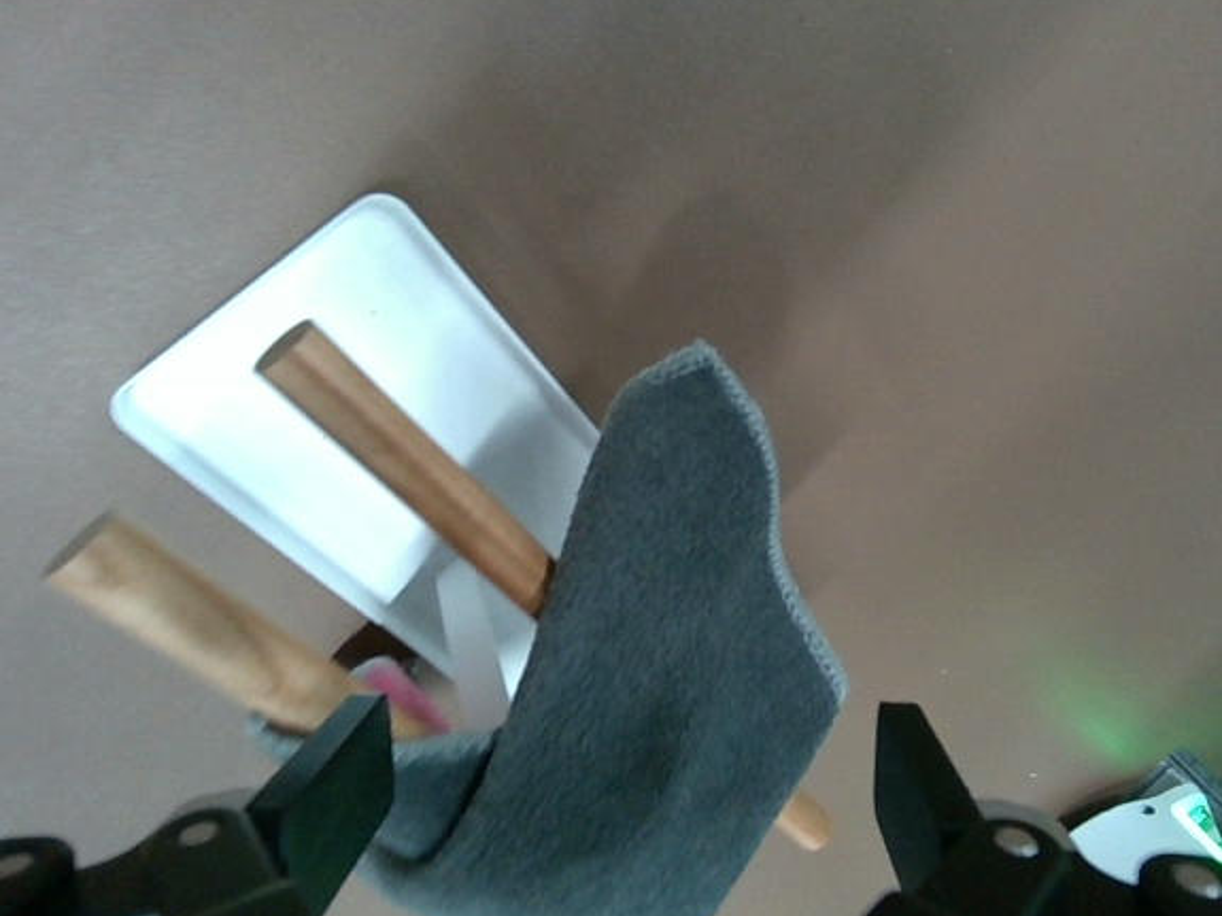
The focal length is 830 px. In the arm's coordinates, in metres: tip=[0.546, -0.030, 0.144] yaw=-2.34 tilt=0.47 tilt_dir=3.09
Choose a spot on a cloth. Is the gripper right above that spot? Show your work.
Cloth: at (649, 645)
Spot straight below the gripper: (607, 675)
Gap right in the picture: about 0.011 m
Gap up in the picture: about 0.003 m
Picture right, in the arm's axes = (cos(yaw), sin(yaw)) = (cos(-2.34), sin(-2.34)) = (-0.696, -0.718)
Picture up, in the arm's axes = (-sin(yaw), cos(yaw)) = (0.718, -0.696)
Move = gap right * picture right + gap up * picture up = 0.011 * (-0.696, -0.718) + 0.003 * (0.718, -0.696) = (-0.006, -0.010) m
Goal = tip + move = (0.546, -0.030) + (-0.006, -0.010) = (0.540, -0.040) m
Distance to move = sqrt((-0.006)^2 + (-0.010)^2) = 0.012 m
Lined up (within 0.02 m)? 0.012 < 0.02, so yes
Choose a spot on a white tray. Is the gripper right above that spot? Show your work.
White tray: at (375, 302)
Spot straight below the gripper: (607, 675)
Gap right in the picture: about -0.041 m
Gap up in the picture: about 0.059 m
Picture right, in the arm's axes = (cos(yaw), sin(yaw)) = (cos(-2.34), sin(-2.34)) = (-0.696, -0.718)
Picture up, in the arm's axes = (-sin(yaw), cos(yaw)) = (0.718, -0.696)
Move = gap right * picture right + gap up * picture up = -0.041 * (-0.696, -0.718) + 0.059 * (0.718, -0.696) = (0.071, -0.012) m
Goal = tip + move = (0.546, -0.030) + (0.071, -0.012) = (0.617, -0.042) m
Distance to move = sqrt(0.071^2 + (-0.012)^2) = 0.072 m
Lined up (within 0.02 m)? 0.072 >= 0.02, so no
